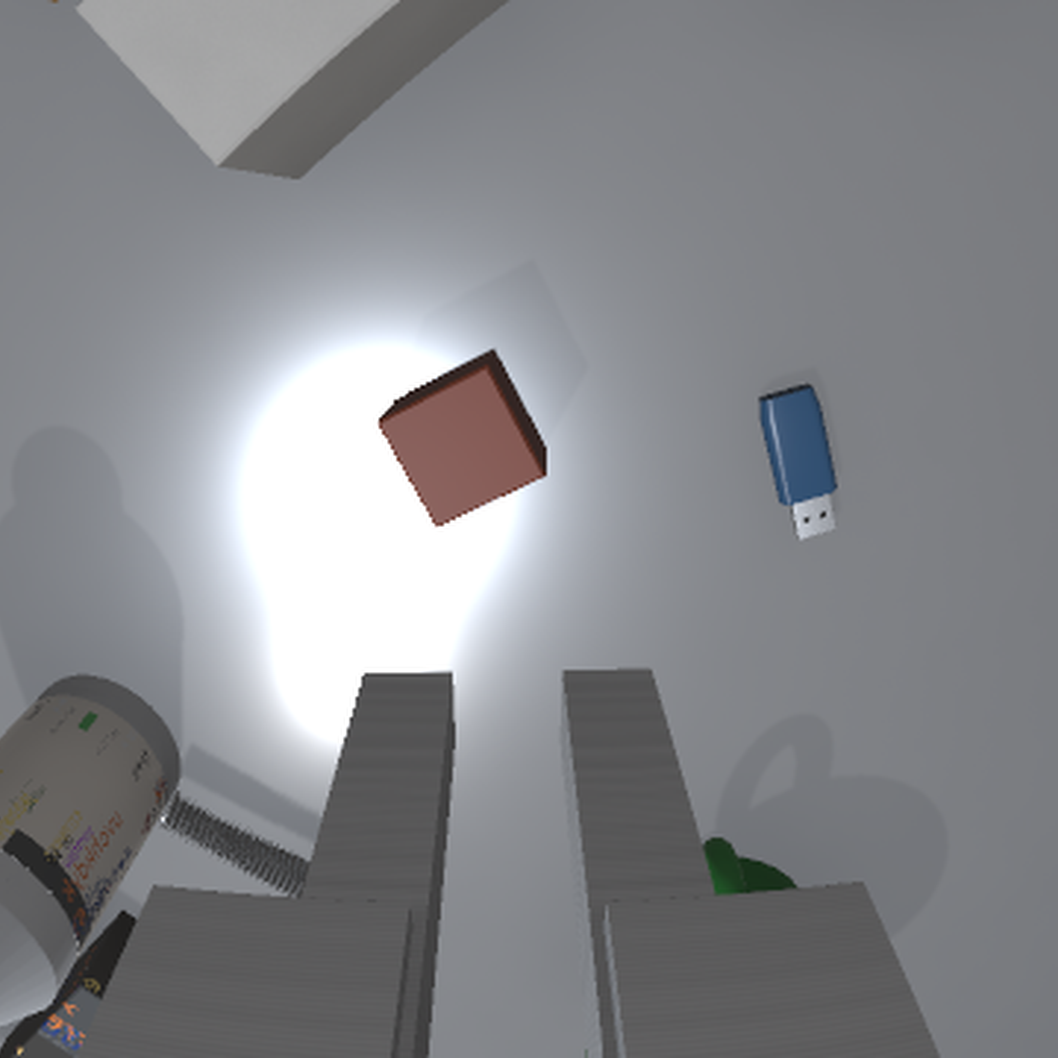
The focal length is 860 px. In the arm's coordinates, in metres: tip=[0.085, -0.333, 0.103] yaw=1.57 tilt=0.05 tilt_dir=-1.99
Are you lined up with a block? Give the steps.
Block: at (465, 439)
Going straight down, the gripper lands at: (526, 444)
Gap right in the picture: about -0.015 m
Gap up in the picture: about 0.001 m
Picture right, in the arm's axes = (cos(yaw), sin(yaw)) = (cos(1.57), sin(1.57)) = (0.001, 1.000)
Picture up, in the arm's axes = (-sin(yaw), cos(yaw)) = (-1.000, 0.001)
Move = gap right * picture right + gap up * picture up = -0.015 * (0.001, 1.000) + 0.001 * (-1.000, 0.001) = (-0.001, -0.015) m
Target = tip + move = (0.085, -0.333) + (-0.001, -0.015) = (0.084, -0.348) m
Distance to move = sqrt((-0.001)^2 + (-0.015)^2) = 0.015 m
Lined up (within 0.02 m)? 0.015 < 0.02, so yes
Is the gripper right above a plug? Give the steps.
Plug: at (800, 456)
Going straight down, the gripper lands at: (526, 444)
Gap right in the picture: about 0.078 m
Gap up in the picture: about -0.010 m
Picture right, in the arm's axes = (cos(yaw), sin(yaw)) = (cos(1.57), sin(1.57)) = (0.001, 1.000)
Picture up, in the arm's axes = (-sin(yaw), cos(yaw)) = (-1.000, 0.001)
Move = gap right * picture right + gap up * picture up = 0.078 * (0.001, 1.000) + (-0.010) * (-1.000, 0.001) = (0.010, 0.078) m
Target = tip + move = (0.085, -0.333) + (0.010, 0.078) = (0.095, -0.255) m
Distance to move = sqrt(0.010^2 + 0.078^2) = 0.079 m
Lined up (within 0.02 m)? 0.079 >= 0.02, so no
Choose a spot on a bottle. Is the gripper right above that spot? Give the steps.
Bottle: at (13, 871)
Going straight down, the gripper lands at: (526, 444)
Gap right in the picture: about -0.136 m
Gap up in the picture: about -0.099 m
Picture right, in the arm's axes = (cos(yaw), sin(yaw)) = (cos(1.57), sin(1.57)) = (0.001, 1.000)
Picture up, in the arm's axes = (-sin(yaw), cos(yaw)) = (-1.000, 0.001)
Move = gap right * picture right + gap up * picture up = -0.136 * (0.001, 1.000) + (-0.099) * (-1.000, 0.001) = (0.099, -0.136) m
Target = tip + move = (0.085, -0.333) + (0.099, -0.136) = (0.184, -0.469) m
Distance to move = sqrt(0.099^2 + (-0.136)^2) = 0.168 m
Lined up (within 0.02 m)? 0.168 >= 0.02, so no
